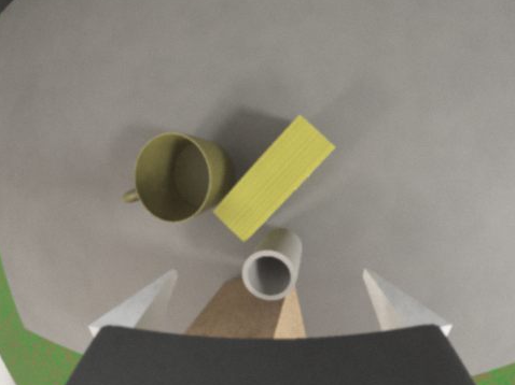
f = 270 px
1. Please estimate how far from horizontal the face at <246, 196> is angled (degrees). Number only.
0
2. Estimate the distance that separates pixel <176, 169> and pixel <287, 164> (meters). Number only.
0.139
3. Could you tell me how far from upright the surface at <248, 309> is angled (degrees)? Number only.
0
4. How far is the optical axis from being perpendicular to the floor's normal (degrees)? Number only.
76
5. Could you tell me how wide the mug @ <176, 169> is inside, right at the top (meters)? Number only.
0.074
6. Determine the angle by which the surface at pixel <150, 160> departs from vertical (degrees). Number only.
1
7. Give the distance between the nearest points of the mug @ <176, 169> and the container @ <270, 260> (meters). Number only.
0.054
